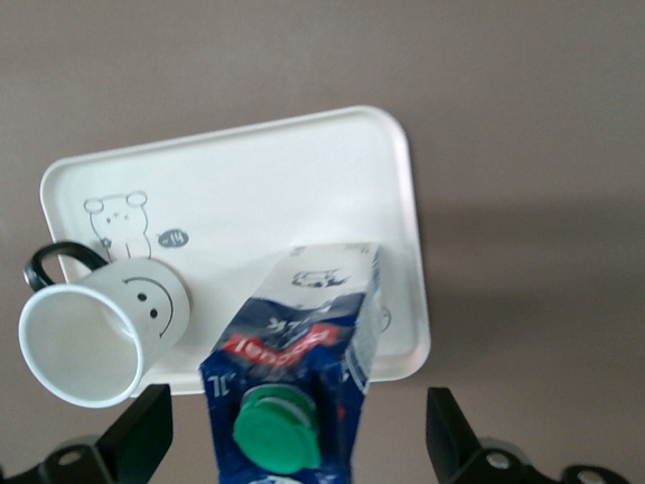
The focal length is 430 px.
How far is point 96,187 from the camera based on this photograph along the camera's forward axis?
0.37 meters

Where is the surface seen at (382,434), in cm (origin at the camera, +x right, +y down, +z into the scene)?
(5.4, 17.3, 38.7)

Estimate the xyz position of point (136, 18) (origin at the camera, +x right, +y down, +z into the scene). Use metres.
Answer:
(-0.143, -0.172, 0.332)

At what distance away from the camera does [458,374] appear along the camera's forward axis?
361mm

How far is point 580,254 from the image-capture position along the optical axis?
322 mm

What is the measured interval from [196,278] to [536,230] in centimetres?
27.9

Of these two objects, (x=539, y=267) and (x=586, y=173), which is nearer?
(x=586, y=173)

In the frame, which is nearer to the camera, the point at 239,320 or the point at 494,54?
the point at 239,320

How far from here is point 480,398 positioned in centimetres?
36.3

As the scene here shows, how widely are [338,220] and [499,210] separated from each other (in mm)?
123

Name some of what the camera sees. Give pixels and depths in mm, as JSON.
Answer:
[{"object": "cup", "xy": [87, 341], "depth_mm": 351}, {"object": "milk", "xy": [295, 384], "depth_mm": 170}]

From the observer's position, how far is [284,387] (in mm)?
169

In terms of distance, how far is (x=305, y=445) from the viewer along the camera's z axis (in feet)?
0.52

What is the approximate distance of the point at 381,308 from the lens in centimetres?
34.4

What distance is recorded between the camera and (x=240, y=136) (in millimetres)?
340

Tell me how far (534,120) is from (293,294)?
211 millimetres

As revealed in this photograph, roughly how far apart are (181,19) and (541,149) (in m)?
0.28

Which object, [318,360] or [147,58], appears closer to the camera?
[318,360]
